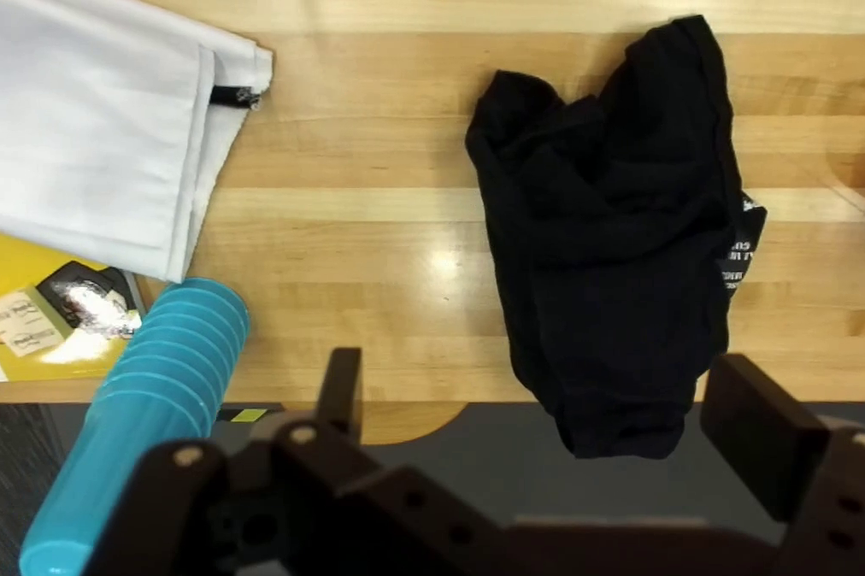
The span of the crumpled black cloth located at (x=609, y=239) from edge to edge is 19.5 centimetres.
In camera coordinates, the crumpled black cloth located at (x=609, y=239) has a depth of 34.5 centimetres.
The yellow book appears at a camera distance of 48.0 centimetres.
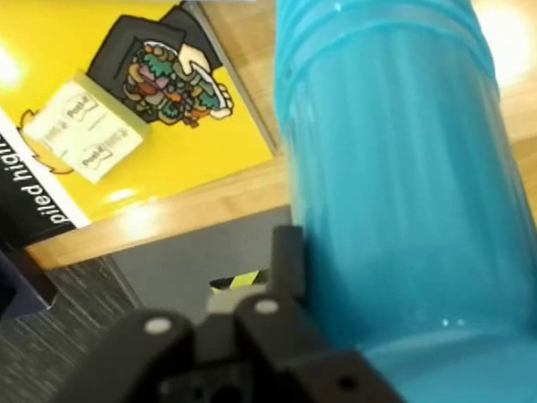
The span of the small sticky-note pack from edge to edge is 5.1 centimetres.
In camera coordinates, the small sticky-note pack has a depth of 38.0 centimetres.
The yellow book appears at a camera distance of 40.2 centimetres.
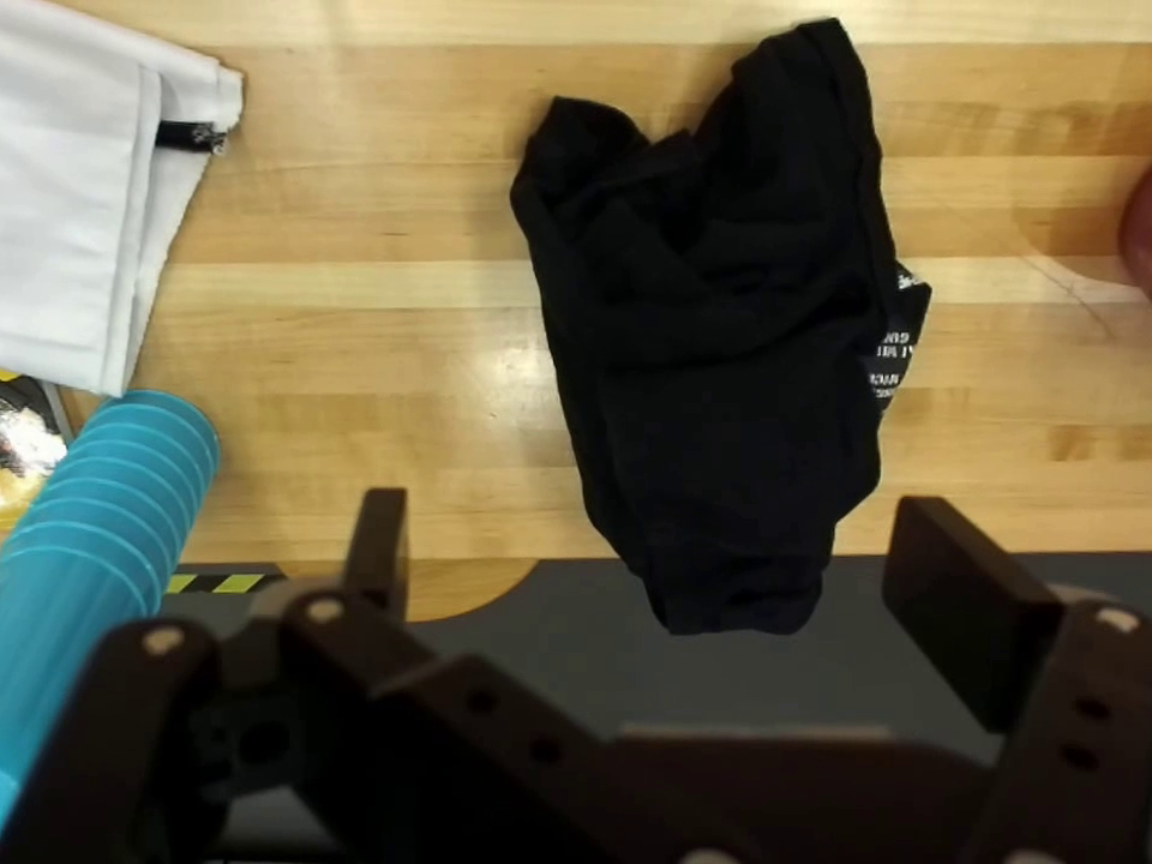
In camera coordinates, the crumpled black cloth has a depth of 35.7 centimetres.
